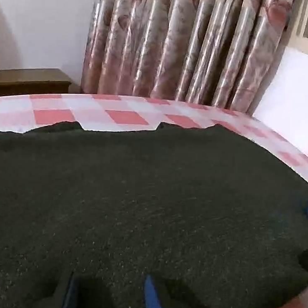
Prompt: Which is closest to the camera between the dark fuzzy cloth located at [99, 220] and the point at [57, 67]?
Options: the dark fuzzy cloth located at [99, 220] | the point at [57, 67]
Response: the dark fuzzy cloth located at [99, 220]

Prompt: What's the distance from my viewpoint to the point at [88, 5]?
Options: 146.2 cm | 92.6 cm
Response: 146.2 cm

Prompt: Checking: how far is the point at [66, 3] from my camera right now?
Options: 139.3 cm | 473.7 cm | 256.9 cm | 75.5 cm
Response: 139.3 cm

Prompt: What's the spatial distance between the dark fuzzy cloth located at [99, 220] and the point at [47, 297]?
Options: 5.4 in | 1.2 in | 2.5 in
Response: 2.5 in

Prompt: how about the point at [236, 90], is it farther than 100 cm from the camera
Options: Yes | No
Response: No

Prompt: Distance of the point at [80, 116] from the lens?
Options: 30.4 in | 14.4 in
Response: 14.4 in

